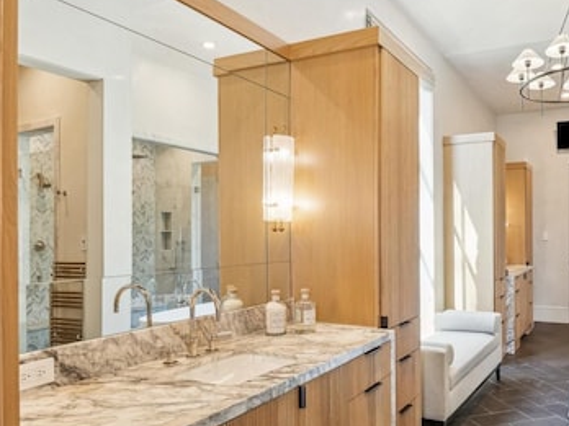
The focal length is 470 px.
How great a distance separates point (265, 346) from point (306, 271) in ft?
2.00

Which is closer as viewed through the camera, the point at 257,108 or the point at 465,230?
the point at 257,108

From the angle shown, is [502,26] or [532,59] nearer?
[532,59]

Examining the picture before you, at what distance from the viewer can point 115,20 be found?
6.34 ft

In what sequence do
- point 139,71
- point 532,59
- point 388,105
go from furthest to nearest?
point 532,59 > point 388,105 > point 139,71

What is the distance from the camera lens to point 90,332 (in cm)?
175

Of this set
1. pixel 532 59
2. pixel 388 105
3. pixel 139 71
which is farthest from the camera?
pixel 532 59

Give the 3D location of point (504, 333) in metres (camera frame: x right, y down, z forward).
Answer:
(2.41, 1.33, 4.70)

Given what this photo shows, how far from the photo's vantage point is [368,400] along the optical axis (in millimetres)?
2006

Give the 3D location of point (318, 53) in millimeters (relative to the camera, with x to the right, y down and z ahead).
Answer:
(203, -849, 2577)

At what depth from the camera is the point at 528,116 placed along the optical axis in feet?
22.6

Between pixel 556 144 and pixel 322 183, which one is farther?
pixel 556 144

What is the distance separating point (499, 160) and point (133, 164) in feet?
13.3

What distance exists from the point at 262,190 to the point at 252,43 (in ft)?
2.41

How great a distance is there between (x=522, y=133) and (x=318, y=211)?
19.2ft

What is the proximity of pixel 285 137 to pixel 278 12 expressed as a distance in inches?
27.7

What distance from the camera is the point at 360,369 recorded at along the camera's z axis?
1.95 m

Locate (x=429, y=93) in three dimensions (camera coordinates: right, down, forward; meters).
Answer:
(1.45, -1.18, 4.52)

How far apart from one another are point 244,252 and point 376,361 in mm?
855

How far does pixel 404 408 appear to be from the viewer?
99.2 inches

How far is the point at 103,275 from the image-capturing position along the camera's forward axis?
1821mm

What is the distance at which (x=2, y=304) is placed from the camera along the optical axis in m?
0.99

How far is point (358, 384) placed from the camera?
6.37 feet
